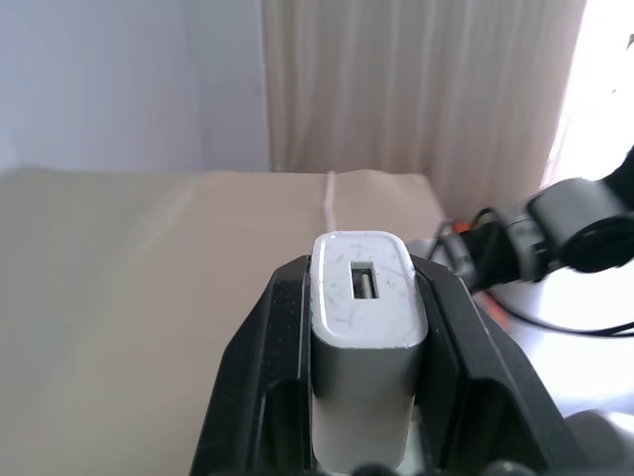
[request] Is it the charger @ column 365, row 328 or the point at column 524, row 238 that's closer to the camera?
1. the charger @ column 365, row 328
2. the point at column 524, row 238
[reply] 1. the charger @ column 365, row 328
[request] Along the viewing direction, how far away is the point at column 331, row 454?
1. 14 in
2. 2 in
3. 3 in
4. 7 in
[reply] 3. 3 in
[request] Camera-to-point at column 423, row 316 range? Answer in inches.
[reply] 3 in
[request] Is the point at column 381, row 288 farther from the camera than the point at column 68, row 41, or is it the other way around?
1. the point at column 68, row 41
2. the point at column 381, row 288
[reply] 1. the point at column 68, row 41
